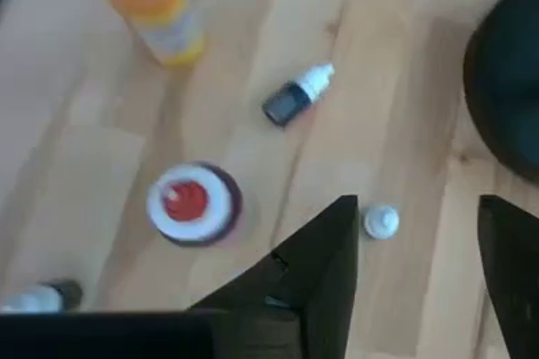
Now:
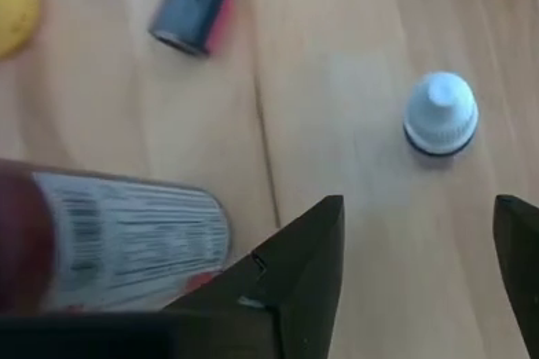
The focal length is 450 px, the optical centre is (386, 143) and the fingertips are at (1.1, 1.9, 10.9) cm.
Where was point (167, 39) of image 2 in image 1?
[270, 115]
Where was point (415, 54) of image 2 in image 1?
[380, 177]
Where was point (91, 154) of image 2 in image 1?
[194, 147]
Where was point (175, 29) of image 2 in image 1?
[277, 112]
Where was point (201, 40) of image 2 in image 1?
[285, 122]
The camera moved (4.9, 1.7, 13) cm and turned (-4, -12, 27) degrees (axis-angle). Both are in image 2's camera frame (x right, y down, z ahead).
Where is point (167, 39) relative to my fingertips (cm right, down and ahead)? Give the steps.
In image 1: (270, 115)
Lens distortion: small
Corrected for the turn = (270, 115) rotated by (4, 12, -27) degrees = (356, 119)
Shift in x = 356 − 167 = 189 px
Pixels from centre = 356 − 386 = -30 px
Depth = (focal length × move right − pixels from centre × move ahead) / shift = (450 × 4.9 − (-30) × 13) / 189 = (2205 − (-390)) / 189 = 2595 / 189 = 13.7 cm
Right of the camera = (x − centre x) × depth / focal length = (167 − 386) × 13.7 / 450 = -6.7 cm
Down from the camera = (y − centre y) × depth / focal length = (39 − 143) × 13.7 / 450 = -3.2 cm
Offset = (right, down, depth) − fingertips = (-6.7, -3.2, 13.7) − (1.1, 1.9, 10.9) = (-7.8, -5.1, 2.8) cm
Would the fingertips close on that exact spot? no
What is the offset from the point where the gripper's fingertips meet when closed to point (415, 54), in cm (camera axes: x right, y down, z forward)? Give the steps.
In image 1: (380, 177)
Lens distortion: small
Corrected for the turn = (380, 177) rotated by (4, 12, -27) degrees = (481, 124)
Shift in y = 124 − 54 = 70 px
Pixels from centre = 124 − 143 = -19 px
Depth = (focal length × move down − pixels from centre × move ahead) / shift = (450 × 1.7 − (-19) × 13) / 70 = (765 − (-247)) / 70 = 1012 / 70 = 14.5 cm
Right of the camera = (x − centre x) × depth / focal length = (415 − 386) × 14.5 / 450 = 0.9 cm
Down from the camera = (y − centre y) × depth / focal length = (54 − 143) × 14.5 / 450 = -2.9 cm
Offset = (right, down, depth) − fingertips = (0.9, -2.9, 14.5) − (1.1, 1.9, 10.9) = (-0.2, -4.8, 3.6) cm
Would the fingertips close on that exact spot? no
